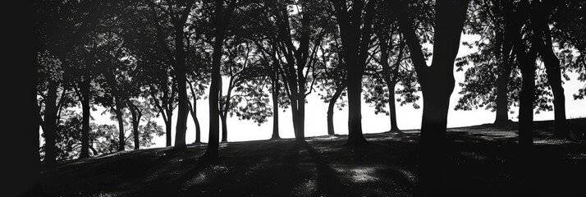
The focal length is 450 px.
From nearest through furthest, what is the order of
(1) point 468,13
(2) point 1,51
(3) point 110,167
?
(2) point 1,51 → (3) point 110,167 → (1) point 468,13

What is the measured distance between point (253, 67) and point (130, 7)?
15.7 metres

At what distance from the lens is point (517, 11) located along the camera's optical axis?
16.8m

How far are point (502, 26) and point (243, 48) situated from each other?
2538 centimetres

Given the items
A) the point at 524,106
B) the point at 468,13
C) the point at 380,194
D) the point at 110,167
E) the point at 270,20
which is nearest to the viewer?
the point at 380,194

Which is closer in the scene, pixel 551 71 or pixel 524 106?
pixel 524 106

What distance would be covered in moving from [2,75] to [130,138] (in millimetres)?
56411

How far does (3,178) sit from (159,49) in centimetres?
2294

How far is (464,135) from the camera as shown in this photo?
2902 centimetres

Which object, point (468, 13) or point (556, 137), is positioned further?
point (468, 13)

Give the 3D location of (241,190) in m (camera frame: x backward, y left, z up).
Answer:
(-15.05, 1.70, -3.06)

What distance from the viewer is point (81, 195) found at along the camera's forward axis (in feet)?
51.1

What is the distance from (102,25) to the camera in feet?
90.8

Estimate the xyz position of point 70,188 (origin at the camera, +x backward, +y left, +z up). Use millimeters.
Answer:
(-17719, 8682, -3502)

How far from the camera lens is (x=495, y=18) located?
71.1 feet

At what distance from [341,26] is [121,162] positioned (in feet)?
48.1

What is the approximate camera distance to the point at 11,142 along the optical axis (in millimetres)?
10578

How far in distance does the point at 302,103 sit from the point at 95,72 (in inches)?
590

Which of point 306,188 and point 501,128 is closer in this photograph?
point 306,188

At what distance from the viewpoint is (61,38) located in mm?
20984

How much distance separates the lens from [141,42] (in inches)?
1185

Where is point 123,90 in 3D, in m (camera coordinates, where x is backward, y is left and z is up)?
(-36.09, 13.45, 0.62)

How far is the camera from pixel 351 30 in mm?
27016
